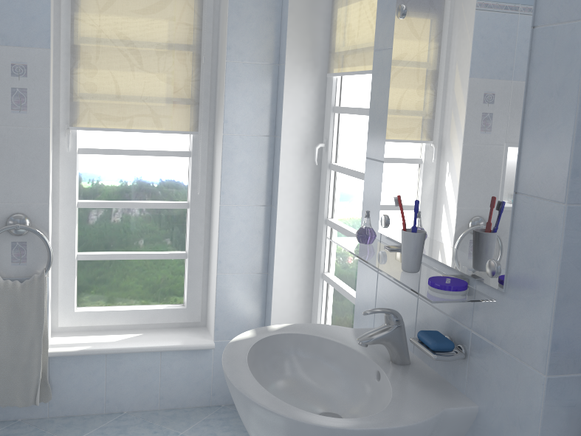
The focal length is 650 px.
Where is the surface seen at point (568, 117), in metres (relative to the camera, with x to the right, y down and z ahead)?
(0.51, -0.18, 1.22)

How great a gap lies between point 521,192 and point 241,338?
2.80 feet

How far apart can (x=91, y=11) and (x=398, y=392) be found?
7.29 feet

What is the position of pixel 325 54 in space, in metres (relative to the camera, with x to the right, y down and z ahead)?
(0.16, -0.75, 2.98)

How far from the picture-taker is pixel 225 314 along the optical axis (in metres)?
3.17

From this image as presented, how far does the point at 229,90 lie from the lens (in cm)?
298

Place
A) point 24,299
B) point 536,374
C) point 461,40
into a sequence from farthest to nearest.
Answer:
1. point 24,299
2. point 461,40
3. point 536,374

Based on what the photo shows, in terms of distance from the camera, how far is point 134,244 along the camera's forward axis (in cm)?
318

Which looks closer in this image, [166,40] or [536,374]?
[536,374]

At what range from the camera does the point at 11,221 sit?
9.13 feet

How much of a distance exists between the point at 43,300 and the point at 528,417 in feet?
7.05

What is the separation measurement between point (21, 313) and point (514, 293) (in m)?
2.19

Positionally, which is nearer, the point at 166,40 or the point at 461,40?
the point at 461,40

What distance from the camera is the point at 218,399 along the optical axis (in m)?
3.24

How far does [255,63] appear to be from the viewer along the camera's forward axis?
118 inches

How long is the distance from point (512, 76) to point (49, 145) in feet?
6.81

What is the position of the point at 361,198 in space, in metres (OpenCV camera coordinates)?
(0.28, -0.08, 2.64)

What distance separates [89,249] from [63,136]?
0.55 m

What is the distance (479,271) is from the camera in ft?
4.86

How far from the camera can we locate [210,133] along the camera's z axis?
3.20 meters

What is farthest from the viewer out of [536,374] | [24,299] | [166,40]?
[166,40]

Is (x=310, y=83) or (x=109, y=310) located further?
(x=109, y=310)

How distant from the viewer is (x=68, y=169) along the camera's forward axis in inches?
118
